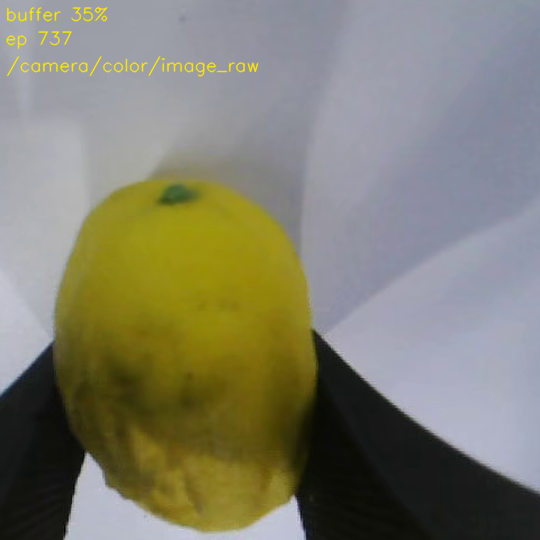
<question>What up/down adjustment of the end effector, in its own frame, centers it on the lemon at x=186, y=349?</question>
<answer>Jog 0.026m up.</answer>
